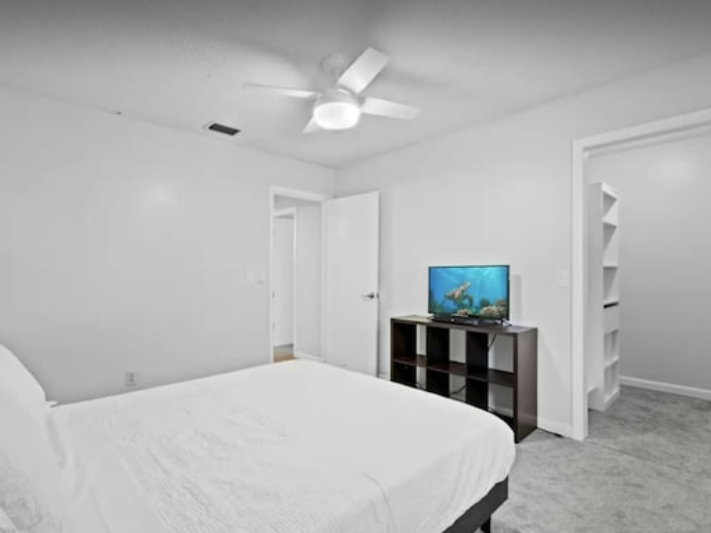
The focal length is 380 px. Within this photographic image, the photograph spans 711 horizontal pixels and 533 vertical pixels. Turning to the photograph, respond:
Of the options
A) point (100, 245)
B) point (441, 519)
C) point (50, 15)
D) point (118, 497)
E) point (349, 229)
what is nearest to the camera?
point (118, 497)

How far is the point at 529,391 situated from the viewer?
3.07 m

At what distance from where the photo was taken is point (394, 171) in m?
4.27

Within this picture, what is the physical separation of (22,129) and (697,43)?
4433 mm

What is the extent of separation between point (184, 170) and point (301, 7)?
2142 millimetres

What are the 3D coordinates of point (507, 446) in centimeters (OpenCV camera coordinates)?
(67, 80, 175)

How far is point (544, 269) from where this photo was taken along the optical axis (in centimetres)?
316

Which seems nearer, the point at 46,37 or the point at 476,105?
the point at 46,37

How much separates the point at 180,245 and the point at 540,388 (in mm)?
3360

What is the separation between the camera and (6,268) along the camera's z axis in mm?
2593

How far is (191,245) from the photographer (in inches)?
140

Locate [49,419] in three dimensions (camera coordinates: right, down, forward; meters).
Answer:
(-1.25, 0.62, 1.51)

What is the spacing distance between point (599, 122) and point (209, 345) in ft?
12.3

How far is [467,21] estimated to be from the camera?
203 centimetres

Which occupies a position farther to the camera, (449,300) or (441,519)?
(449,300)

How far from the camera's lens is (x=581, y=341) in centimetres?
296

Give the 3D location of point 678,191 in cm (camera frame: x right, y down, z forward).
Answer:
(333, -78, 414)

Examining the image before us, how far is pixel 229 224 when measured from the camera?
3.85 m

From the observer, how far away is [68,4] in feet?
6.00

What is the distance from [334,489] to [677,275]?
15.1 ft

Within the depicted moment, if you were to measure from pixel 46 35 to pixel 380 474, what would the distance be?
277cm

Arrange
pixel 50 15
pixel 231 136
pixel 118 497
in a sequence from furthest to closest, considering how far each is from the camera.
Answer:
pixel 231 136 → pixel 50 15 → pixel 118 497
